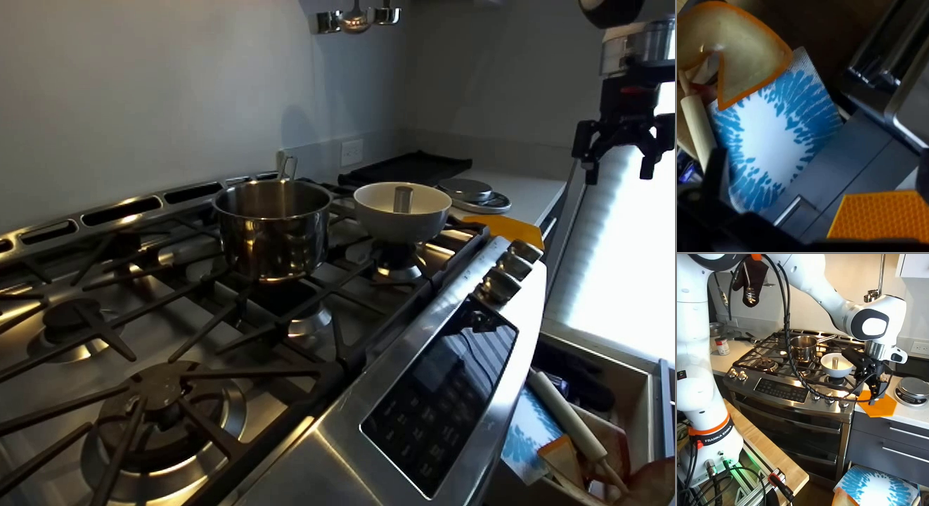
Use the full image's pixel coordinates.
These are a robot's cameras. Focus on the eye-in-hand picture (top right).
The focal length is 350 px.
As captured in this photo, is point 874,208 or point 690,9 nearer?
point 874,208

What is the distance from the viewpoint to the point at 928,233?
0.33m

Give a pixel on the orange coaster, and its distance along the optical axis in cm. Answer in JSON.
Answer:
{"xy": [887, 214], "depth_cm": 32.9}

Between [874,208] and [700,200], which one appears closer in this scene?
[700,200]

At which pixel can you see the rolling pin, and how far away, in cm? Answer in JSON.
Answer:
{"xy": [697, 125], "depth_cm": 92.8}

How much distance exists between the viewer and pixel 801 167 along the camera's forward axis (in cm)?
91.1

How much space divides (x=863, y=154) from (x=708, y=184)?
1.538 ft

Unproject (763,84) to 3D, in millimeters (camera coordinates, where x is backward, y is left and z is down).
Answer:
(-858, 97, -102)

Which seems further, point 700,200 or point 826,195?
point 826,195

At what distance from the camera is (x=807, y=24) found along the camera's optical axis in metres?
1.15

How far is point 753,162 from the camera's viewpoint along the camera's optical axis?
2.965ft

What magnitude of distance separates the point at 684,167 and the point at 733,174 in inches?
6.01

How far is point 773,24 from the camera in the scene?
1.15 meters

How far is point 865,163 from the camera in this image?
0.56 meters

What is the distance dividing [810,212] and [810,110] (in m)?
0.35

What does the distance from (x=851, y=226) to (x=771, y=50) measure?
57.5 centimetres

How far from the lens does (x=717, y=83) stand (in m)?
0.99

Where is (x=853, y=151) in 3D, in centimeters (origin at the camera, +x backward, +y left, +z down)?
(-59.8, -8.1, 4.2)

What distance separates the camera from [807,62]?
2.746 ft
